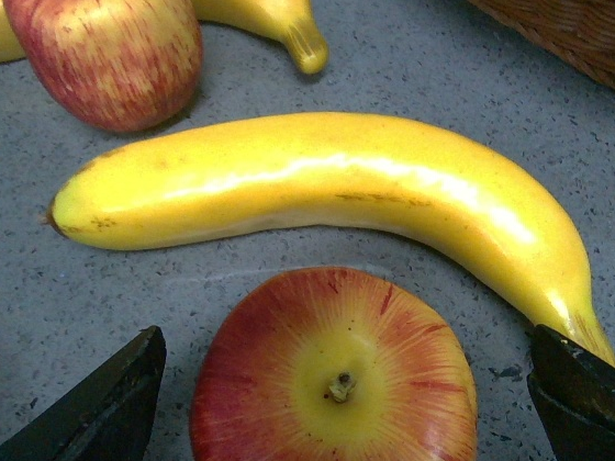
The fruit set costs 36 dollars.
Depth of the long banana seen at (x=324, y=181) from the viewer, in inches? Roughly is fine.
6 in

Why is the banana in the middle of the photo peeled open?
It isn't peeled open; the banana in the middle is whole, with its yellow skin intact.

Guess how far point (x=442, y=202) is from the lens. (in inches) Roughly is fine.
6 in

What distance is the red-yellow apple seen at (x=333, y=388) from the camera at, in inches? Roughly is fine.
4 in

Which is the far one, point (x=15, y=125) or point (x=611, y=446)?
point (x=15, y=125)

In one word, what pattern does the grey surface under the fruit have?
Speckled

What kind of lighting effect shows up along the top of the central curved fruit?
Bright, glossy white reflections

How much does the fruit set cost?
36 dollars

